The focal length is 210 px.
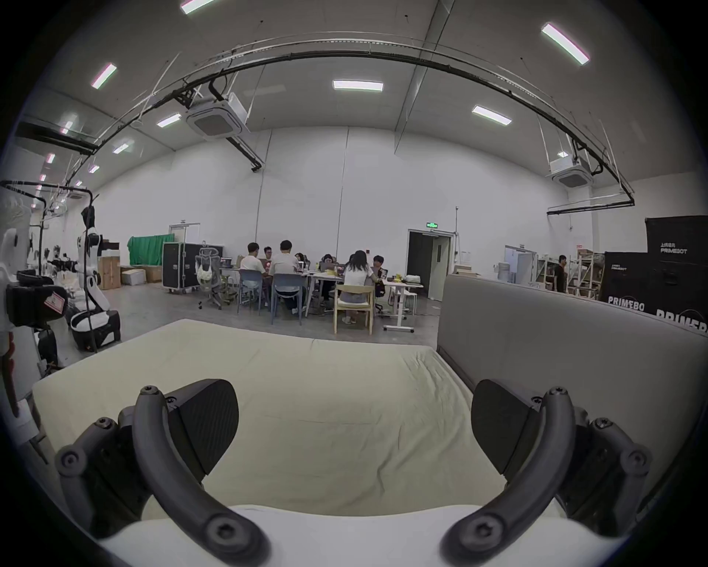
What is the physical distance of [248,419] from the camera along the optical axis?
560 millimetres

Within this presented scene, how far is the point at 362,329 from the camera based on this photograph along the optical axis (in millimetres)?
3279

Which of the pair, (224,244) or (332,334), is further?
(224,244)

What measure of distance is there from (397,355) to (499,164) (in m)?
8.444

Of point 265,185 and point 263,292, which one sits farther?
point 265,185

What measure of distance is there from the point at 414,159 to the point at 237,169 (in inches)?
231.80

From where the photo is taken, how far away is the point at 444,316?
49.31 inches

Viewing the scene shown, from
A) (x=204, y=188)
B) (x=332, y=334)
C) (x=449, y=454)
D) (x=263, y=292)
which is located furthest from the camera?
(x=204, y=188)

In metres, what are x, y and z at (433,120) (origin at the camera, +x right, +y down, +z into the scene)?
(2.327, -4.822, 4.676)

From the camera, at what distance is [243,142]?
4238 mm

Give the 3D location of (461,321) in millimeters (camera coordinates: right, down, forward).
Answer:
(576, 199, 1019)

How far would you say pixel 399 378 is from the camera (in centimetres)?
94.3

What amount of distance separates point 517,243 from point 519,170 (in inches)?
118.91

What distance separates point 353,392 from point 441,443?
1.361 ft

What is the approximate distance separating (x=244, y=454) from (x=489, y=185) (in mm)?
8460

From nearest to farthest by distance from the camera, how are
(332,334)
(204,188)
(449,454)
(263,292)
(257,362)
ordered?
(449,454) < (257,362) < (332,334) < (263,292) < (204,188)

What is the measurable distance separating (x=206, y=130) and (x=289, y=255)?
2.924m

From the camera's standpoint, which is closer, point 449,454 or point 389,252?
point 449,454

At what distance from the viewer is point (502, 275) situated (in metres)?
4.132

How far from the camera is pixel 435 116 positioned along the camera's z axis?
14.643ft

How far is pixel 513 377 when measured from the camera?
21.54 inches

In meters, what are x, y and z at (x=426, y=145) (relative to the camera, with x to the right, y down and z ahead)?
(2.416, -4.580, 5.748)

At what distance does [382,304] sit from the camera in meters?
5.201
